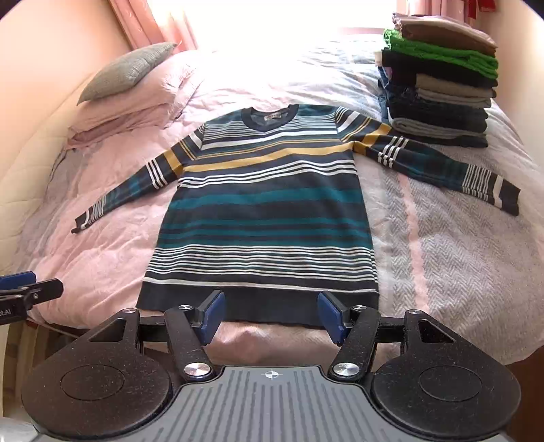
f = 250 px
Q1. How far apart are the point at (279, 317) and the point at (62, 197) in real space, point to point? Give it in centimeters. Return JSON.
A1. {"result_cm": 96.6}

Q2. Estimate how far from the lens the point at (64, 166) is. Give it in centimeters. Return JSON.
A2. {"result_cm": 84.8}

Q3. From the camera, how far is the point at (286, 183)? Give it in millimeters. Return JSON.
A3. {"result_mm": 517}

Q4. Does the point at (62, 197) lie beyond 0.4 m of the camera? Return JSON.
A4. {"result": true}

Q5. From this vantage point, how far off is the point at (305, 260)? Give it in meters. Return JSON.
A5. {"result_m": 0.422}

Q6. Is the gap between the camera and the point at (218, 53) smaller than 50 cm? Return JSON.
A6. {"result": false}

